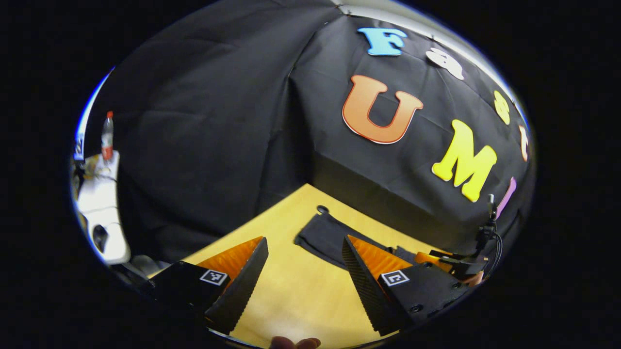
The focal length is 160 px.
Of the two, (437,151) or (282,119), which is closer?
(437,151)

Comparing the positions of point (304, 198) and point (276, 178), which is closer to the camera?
point (304, 198)

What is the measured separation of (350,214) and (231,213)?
59.2 cm

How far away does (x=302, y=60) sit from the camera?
51.5cm

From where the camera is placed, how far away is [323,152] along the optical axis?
0.636 meters

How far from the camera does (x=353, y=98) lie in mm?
543

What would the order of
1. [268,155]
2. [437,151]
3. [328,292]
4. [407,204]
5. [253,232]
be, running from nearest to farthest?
[328,292], [253,232], [437,151], [407,204], [268,155]

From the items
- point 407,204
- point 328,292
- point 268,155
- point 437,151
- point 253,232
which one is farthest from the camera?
point 268,155

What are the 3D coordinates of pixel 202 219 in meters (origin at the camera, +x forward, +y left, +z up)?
(0.610, 0.537, -0.238)

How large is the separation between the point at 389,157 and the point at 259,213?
0.746 metres

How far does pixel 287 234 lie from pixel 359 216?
36.4cm

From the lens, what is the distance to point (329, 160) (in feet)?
2.089

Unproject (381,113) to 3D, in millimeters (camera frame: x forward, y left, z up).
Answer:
(519, -281, 290)

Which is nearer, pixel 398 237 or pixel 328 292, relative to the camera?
pixel 328 292

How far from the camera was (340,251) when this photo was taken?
0.387 meters

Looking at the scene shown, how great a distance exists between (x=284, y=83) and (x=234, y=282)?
2.428 feet

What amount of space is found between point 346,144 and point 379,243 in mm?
464

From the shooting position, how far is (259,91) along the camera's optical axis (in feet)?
1.654

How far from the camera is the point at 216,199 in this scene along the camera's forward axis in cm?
62.4

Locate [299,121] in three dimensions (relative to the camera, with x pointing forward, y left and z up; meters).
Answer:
(0.636, 0.047, 0.277)

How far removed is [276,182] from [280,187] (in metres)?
0.034

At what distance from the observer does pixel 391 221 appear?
62.2cm

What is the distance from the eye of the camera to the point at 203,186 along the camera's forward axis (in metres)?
0.541
